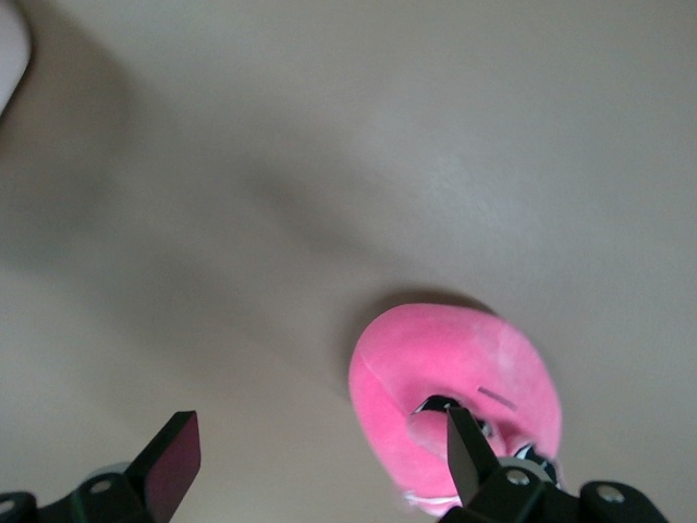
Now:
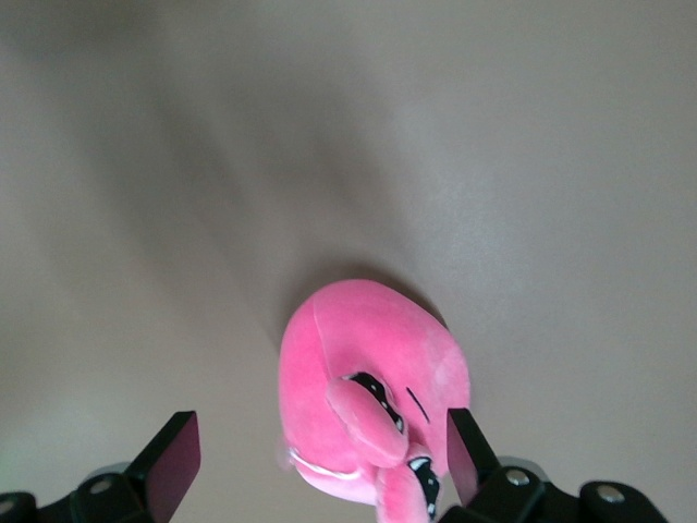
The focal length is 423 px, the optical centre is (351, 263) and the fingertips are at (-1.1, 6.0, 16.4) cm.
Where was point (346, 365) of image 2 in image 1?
[415, 396]
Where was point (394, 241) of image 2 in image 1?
[403, 259]
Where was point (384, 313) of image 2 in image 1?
[425, 330]
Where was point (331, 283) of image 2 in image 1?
[368, 326]
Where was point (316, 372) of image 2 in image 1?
[392, 414]
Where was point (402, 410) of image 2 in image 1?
[484, 412]
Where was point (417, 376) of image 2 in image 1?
[483, 373]
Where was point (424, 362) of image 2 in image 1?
[482, 356]
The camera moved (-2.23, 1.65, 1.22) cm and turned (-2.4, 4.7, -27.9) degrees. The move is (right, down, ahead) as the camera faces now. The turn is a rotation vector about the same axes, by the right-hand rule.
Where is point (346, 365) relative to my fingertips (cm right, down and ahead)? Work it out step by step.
Match in image 1: (415, 396)
Lens distortion: small
Without the rotation = (415, 396) rotated by (2.4, -4.7, 27.9) degrees = (316, 383)
Disparity in x = 316 - 346 = -30 px
Pixels from centre = 316 - 351 = -35 px
Depth = (focal length * move right - pixels from centre * move ahead) / disparity = (423 * (-2.23) - (-35) * 1.22) / (-30) = (-943.29 - (-42.7)) / (-30) = -900.59 / (-30) = 30.0 cm
Right of the camera = (x - centre x) * depth / focal length = (346 - 351) * 30.0 / 423 = -0.4 cm
Down from the camera = (y - centre y) * depth / focal length = (365 - 263) * 30.0 / 423 = 7.2 cm
Offset = (right, down, depth) - fingertips = (-0.4, 7.2, 30.0) - (-1.1, 6.0, 16.4) = (0.7, 1.2, 13.6) cm
Would closing now pinch that exact spot? no
